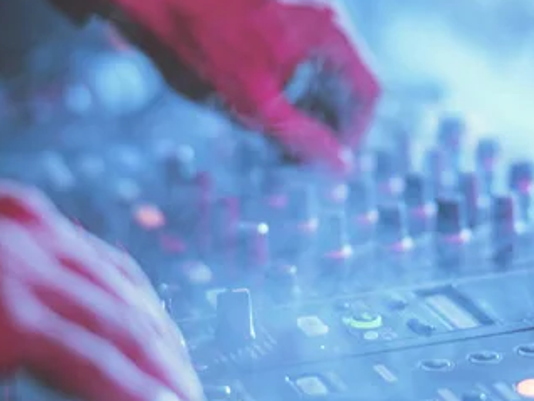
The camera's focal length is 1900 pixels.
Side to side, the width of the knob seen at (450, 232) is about 1.1 centimetres.
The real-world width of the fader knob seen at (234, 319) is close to 1.1 centimetres.
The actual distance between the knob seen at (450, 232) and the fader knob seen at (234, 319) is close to 11.5 centimetres.
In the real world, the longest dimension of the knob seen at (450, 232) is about 2.4 centimetres.
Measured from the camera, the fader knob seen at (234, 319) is 58.1 centimetres away.
